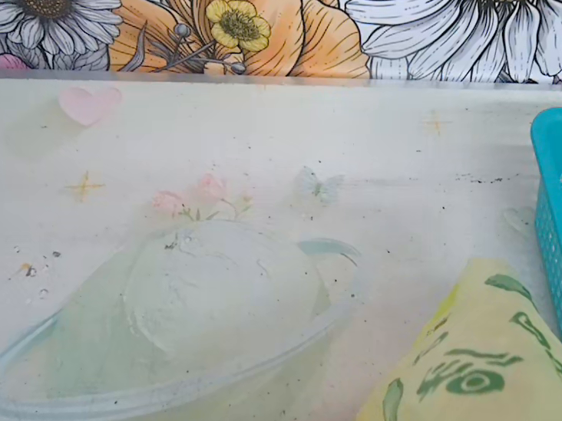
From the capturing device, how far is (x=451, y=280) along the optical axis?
42.8 centimetres

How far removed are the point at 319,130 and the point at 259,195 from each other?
0.094 metres

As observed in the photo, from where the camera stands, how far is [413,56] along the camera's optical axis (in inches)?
22.37

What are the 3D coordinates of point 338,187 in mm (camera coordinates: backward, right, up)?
(-492, 57, 20)

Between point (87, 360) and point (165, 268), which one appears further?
point (165, 268)

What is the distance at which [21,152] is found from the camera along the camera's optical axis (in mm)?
531

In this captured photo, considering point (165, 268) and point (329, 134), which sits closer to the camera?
point (165, 268)

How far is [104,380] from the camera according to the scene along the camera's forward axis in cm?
41.0

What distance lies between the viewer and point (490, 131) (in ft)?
1.709

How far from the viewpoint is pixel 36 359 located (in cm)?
42.3

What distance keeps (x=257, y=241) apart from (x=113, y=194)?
0.128m

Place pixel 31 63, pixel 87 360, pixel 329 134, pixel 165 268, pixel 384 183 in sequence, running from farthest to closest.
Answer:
pixel 31 63
pixel 329 134
pixel 384 183
pixel 165 268
pixel 87 360

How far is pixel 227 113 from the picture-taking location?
1.803 ft

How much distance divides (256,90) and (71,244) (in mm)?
218

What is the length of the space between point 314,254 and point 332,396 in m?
0.115

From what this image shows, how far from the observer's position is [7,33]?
0.589 meters

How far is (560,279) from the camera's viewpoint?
36.3 centimetres

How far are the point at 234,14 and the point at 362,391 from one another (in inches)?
14.33

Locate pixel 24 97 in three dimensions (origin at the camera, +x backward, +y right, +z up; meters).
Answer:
(-0.568, -0.224, 0.098)

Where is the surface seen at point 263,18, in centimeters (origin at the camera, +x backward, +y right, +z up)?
(-54.9, -1.1, 18.1)

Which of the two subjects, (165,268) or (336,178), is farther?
(336,178)

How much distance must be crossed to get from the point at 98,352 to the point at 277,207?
0.552 feet

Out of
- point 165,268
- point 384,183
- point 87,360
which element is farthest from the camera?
point 384,183
